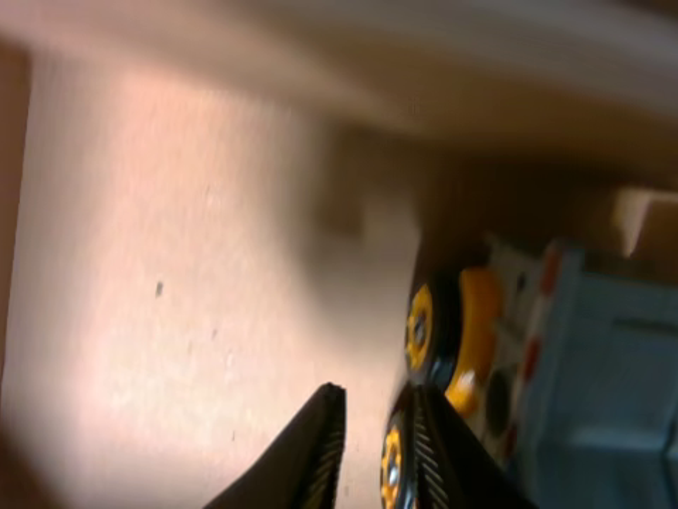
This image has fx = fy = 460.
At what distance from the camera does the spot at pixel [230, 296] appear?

13.8 cm.

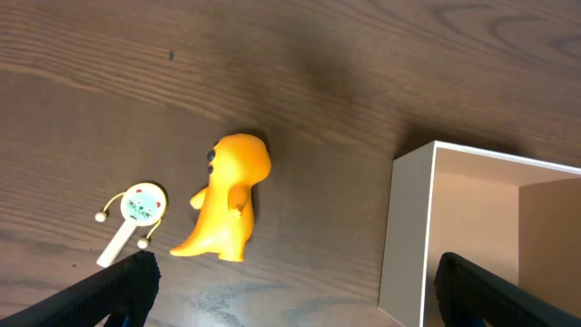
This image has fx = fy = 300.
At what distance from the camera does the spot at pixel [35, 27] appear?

38.2 cm.

